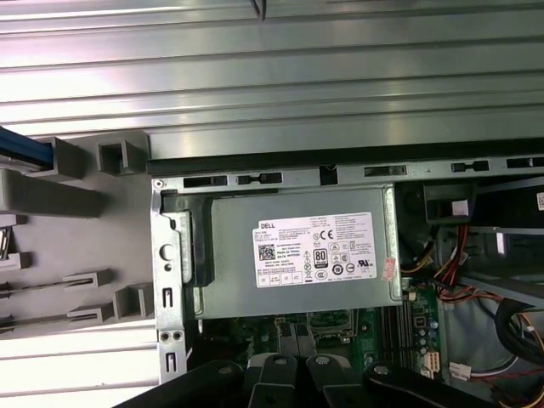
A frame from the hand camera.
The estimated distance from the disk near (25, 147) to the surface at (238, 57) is 233 millimeters.
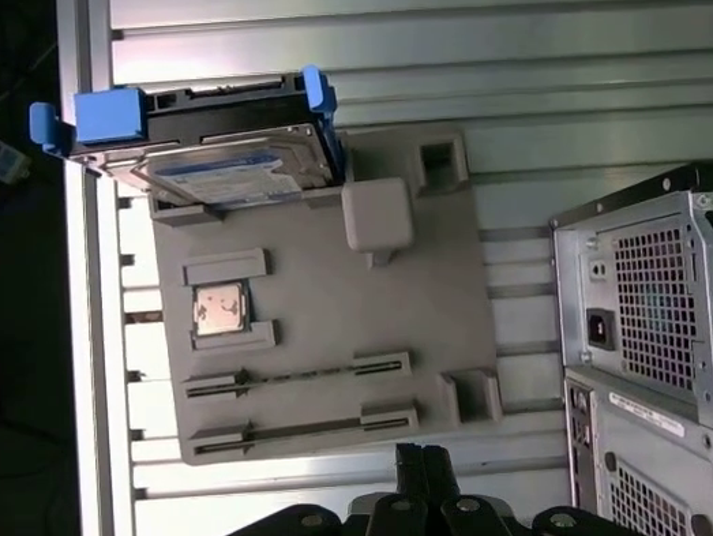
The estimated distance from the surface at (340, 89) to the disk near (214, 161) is 158 millimeters.
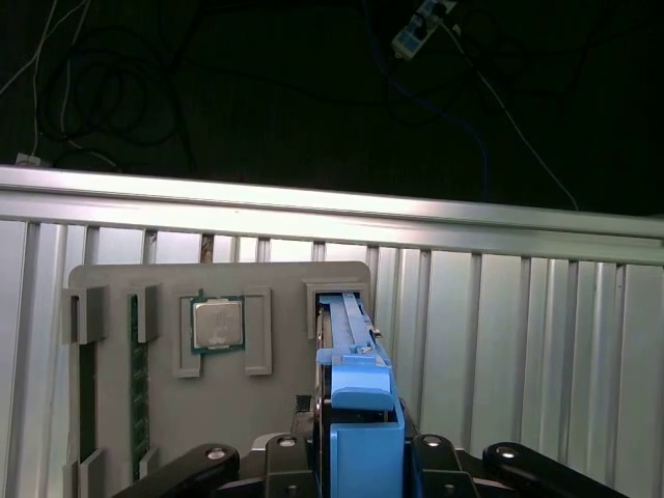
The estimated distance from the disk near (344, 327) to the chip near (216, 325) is 124 millimeters.
